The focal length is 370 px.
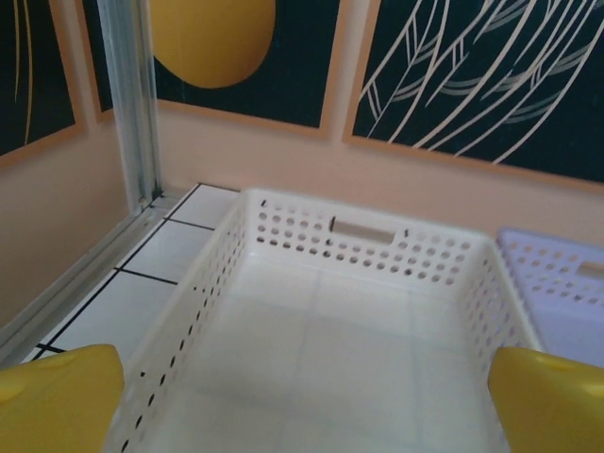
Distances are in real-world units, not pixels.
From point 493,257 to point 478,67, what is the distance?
207 millimetres

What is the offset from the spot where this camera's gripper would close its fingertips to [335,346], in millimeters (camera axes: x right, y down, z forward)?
(30, 70, 236)

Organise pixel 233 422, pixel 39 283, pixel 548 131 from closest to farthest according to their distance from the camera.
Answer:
pixel 233 422
pixel 39 283
pixel 548 131

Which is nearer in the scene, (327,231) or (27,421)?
(27,421)

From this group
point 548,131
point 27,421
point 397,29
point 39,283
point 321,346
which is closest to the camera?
point 27,421

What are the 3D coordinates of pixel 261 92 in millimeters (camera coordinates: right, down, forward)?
(-47, -166, 456)

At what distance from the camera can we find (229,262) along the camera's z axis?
35.7cm

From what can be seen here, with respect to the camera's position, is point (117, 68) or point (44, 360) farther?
point (117, 68)

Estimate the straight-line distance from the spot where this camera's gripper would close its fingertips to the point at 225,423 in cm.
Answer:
20.6

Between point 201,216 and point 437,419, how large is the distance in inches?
13.33

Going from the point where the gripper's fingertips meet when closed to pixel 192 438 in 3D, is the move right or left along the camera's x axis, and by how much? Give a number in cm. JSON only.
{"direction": "left", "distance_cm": 7.5}

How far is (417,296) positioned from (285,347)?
15.8 centimetres

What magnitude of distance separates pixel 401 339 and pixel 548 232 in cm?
28.3

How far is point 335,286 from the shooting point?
0.39 meters

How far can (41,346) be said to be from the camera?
0.968 feet

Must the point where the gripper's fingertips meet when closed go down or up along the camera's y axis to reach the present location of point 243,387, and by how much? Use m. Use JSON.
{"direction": "down", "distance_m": 0.089}

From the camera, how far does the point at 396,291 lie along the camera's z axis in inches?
15.66

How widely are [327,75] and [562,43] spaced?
241mm

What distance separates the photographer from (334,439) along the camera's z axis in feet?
0.86

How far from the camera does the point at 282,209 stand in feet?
1.27

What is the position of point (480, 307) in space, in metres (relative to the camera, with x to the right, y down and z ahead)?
(0.166, 0.072, 0.341)

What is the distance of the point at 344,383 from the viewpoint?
11.84 inches

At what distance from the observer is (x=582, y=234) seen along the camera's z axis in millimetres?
474

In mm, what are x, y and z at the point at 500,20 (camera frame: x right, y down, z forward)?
(202, -210, 372)

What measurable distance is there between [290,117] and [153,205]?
0.22m

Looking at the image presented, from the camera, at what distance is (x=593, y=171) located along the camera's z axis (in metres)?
0.43

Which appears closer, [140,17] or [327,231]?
[327,231]
